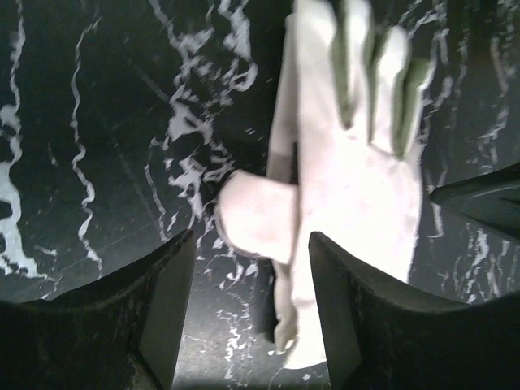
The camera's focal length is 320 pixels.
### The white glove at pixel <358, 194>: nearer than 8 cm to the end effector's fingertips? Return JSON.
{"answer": false}

